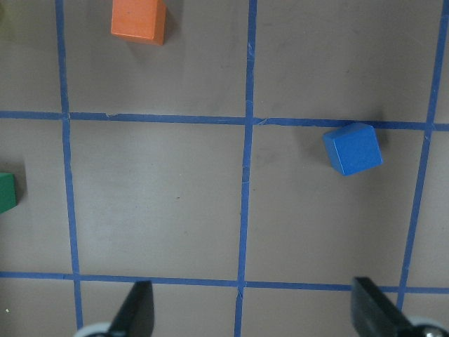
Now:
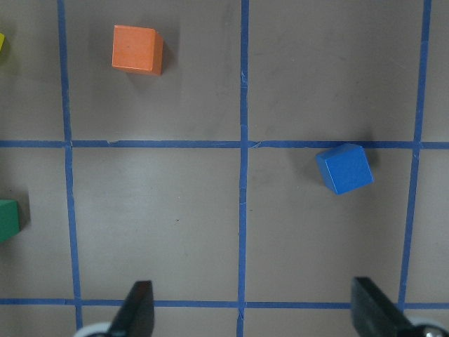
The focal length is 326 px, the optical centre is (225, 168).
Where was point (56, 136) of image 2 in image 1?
[53, 107]
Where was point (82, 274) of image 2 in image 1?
[80, 250]
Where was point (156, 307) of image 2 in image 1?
[155, 285]
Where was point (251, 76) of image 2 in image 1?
[259, 48]
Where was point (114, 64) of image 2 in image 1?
[113, 32]
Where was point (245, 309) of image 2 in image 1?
[245, 288]
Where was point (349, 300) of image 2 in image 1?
[349, 283]
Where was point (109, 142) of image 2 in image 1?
[108, 115]
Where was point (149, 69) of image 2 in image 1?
[151, 37]
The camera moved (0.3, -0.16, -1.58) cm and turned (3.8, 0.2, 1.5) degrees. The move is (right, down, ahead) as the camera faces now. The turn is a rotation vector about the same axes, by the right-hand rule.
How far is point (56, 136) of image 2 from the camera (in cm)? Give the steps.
Match in image 1: (53, 107)
Lens distortion: small
Without the rotation = (53, 107) rotated by (-3.8, -0.2, -1.5) degrees = (52, 134)
Parallax in x = 52 - 56 = -4 px, too small to triangulate
Estimated depth ~ 45.4 cm
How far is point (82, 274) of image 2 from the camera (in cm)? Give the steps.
Match in image 1: (80, 250)
Lens distortion: small
Without the rotation = (80, 250) rotated by (-3.8, -0.2, -1.5) degrees = (78, 277)
Parallax in x = 78 - 82 = -4 px, too small to triangulate
Estimated depth ~ 48.3 cm
